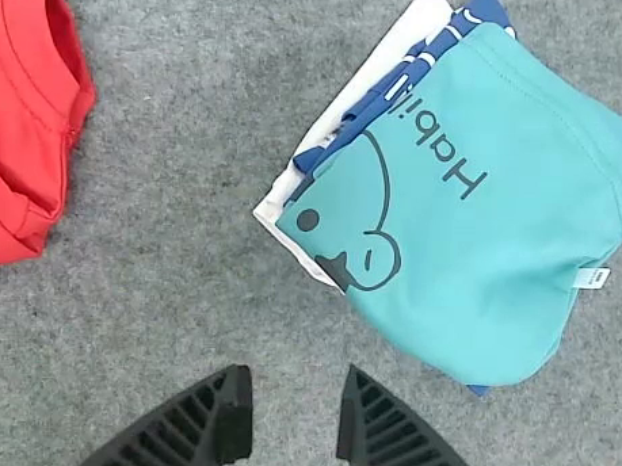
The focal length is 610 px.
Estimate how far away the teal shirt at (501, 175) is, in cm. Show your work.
Actual span ≈ 16.0 cm
Opposite edges: (381, 330), (571, 88)
Span in pixels = √((571 - 381)² + (330 - 88)²) = 308 px
Distance = focal length · actual span / span in pixels = 610 · 16.0 / 308 = 31.7 cm
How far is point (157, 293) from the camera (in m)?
0.299
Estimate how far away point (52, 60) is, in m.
0.252
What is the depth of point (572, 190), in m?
0.310
